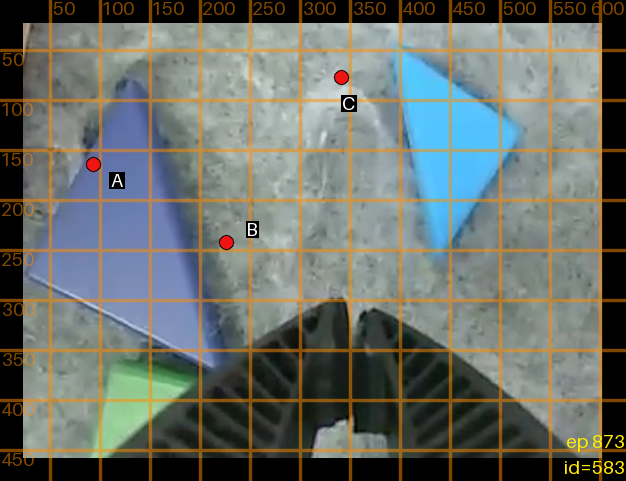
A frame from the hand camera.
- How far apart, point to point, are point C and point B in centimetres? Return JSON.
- {"result_cm": 5}
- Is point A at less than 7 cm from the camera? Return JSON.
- {"result": false}
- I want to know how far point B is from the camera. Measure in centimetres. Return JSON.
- {"result_cm": 18}
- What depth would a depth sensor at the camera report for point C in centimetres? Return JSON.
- {"result_cm": 18}
